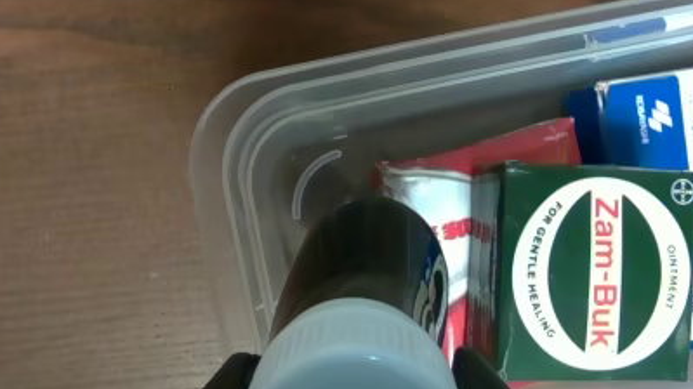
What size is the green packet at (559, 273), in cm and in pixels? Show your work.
True size ≈ 6.6 cm
Edge pixels: (471, 270), (692, 278)
Apparent size = sqrt((692 - 471)^2 + (278 - 270)^2) = 221 px
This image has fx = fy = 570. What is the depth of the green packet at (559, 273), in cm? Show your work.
Distance from the camera = focal length * true size / apparent size = 570 * 6.6 / 221 = 17.0 cm
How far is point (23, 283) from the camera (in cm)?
21.2
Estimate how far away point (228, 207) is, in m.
0.219
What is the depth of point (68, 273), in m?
0.213
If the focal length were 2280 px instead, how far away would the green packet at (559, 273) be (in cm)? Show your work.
Distance from the camera = focal length * true size / apparent size = 2280 * 6.6 / 221 = 68.1 cm
